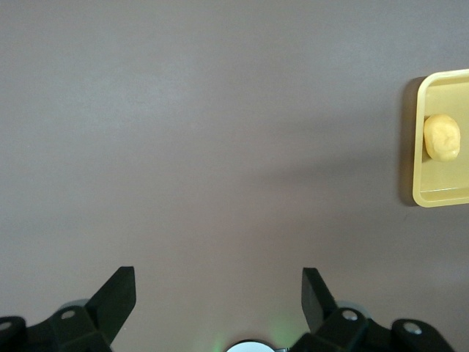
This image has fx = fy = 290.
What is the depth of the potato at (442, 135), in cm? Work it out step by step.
True span ≈ 8.8 cm
Endpoints: (442, 114), (442, 161)
Apparent span = 161 - 114 = 47 px
Depth = focal length * true span / apparent span = 290 * 8.8 / 47 = 54.3 cm
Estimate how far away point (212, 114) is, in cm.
54.5
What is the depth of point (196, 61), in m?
0.52
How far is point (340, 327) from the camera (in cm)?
9.8
